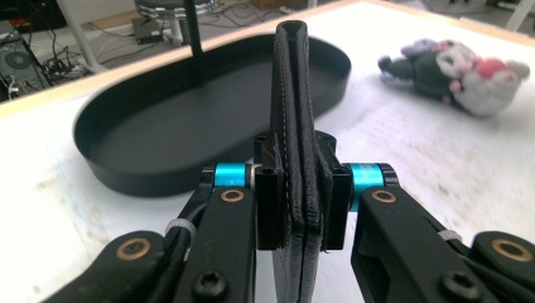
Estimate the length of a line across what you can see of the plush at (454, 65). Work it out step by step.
Real size ≈ 6.2 cm
Edge pixels: (443, 102), (461, 44)
Size in the image = √((461 − 443)² + (102 − 44)²) = 61 px
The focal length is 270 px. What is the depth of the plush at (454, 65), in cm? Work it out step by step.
Depth = focal length × real size ÷ size in the image = 270 × 6.2 ÷ 61 = 27.4 cm
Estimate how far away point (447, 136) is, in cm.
26.7
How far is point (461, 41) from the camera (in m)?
0.438
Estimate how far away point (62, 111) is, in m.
0.290
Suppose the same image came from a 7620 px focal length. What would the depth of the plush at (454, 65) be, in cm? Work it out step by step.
Depth = focal length × real size ÷ size in the image = 7620 × 6.2 ÷ 61 = 774.5 cm
